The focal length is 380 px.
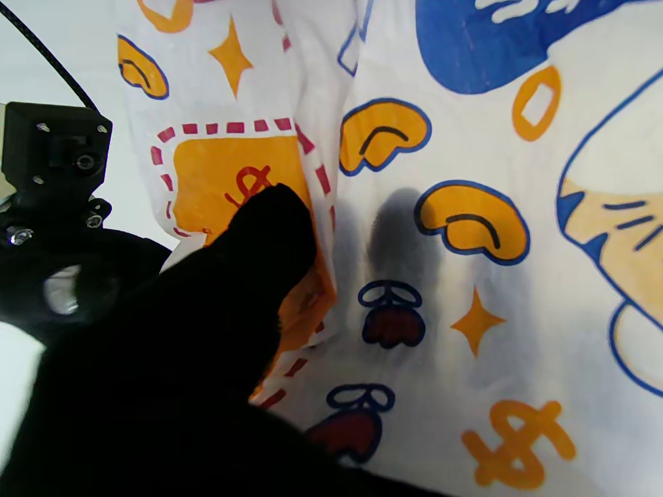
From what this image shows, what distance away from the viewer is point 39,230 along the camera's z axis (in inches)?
7.74

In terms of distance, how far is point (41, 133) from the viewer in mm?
178

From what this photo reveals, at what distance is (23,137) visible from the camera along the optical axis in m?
0.178

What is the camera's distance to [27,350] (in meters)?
0.703
